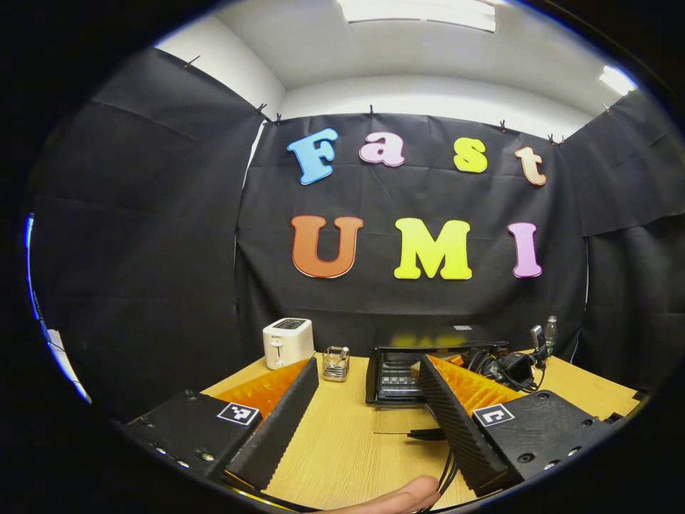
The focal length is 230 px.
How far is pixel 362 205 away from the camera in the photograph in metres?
0.93

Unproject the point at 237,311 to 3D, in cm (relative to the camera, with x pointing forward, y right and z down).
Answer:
(91.6, -47.2, 26.8)

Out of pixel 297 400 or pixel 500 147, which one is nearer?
pixel 297 400

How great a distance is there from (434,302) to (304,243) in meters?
0.58

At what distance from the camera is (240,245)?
0.94 m

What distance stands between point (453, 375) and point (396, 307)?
75.0 cm

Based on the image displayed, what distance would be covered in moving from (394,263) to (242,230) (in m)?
0.67

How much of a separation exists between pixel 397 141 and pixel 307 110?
58.0 centimetres

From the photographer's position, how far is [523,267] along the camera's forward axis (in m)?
0.74

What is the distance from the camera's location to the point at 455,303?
2.570 feet

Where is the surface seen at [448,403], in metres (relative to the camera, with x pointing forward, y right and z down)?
(0.076, 0.046, 0.077)

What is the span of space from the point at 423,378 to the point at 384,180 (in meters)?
0.94

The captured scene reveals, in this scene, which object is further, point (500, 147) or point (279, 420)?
point (500, 147)

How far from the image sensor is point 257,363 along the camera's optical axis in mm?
631

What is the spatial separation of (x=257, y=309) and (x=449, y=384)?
96.7 cm

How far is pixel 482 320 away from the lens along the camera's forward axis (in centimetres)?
74.9

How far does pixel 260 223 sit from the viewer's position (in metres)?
0.95

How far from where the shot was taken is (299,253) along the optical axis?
92.4cm

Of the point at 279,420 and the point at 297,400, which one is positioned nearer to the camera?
the point at 279,420

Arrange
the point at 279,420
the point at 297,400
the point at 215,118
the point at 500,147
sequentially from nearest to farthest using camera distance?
1. the point at 279,420
2. the point at 297,400
3. the point at 215,118
4. the point at 500,147

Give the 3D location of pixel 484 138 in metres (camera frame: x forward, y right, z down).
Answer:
(0.861, 0.701, -0.712)

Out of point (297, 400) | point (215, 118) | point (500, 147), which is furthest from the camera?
point (500, 147)

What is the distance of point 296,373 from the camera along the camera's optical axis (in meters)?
0.12
